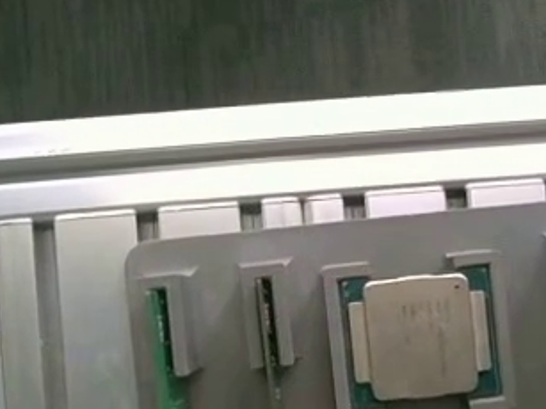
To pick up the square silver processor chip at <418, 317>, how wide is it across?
3.8 centimetres

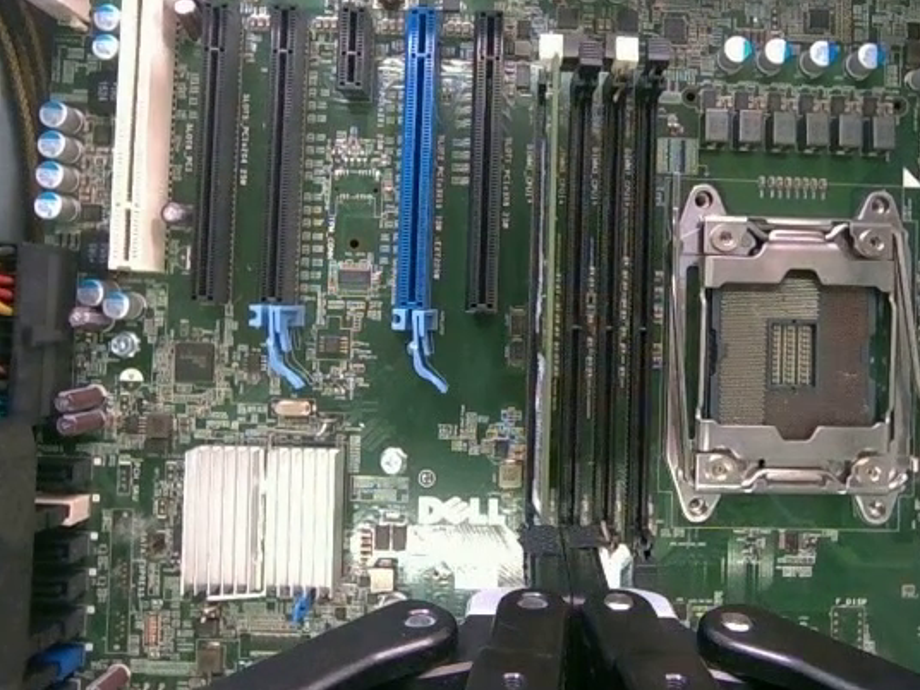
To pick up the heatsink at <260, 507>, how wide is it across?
4.6 centimetres

